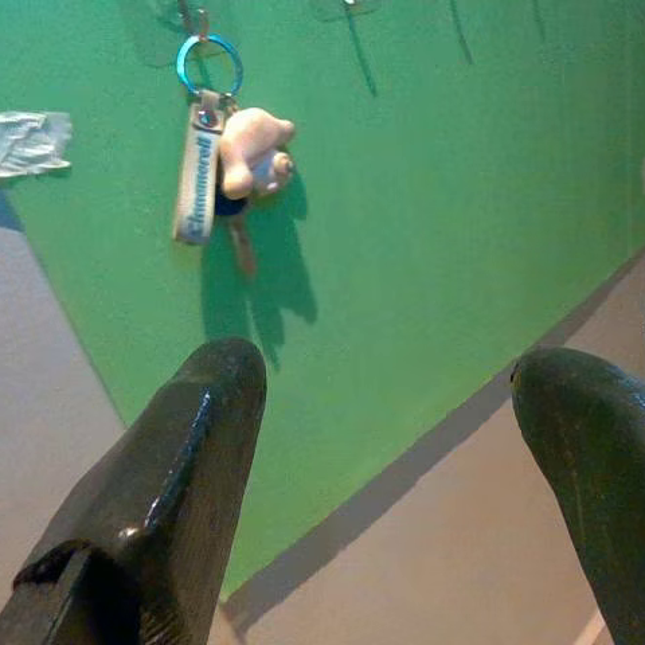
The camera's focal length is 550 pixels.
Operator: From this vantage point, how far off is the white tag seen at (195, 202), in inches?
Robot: 9.3 in
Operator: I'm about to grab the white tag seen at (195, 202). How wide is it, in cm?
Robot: 1.4 cm
